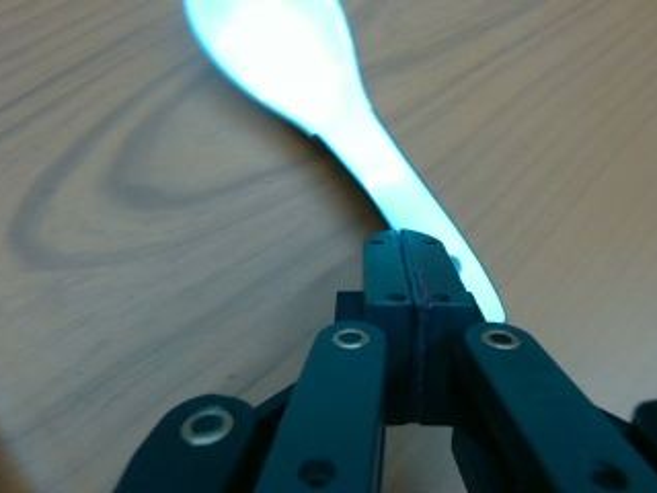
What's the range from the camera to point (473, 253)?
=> around 11.3 cm
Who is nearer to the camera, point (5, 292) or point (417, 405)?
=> point (417, 405)
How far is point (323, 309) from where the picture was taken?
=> around 11.3 cm
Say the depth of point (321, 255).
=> around 11.9 cm
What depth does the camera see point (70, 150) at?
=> around 13.1 cm
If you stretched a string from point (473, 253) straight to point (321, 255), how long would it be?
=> around 4.0 cm
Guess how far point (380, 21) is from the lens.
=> around 15.7 cm
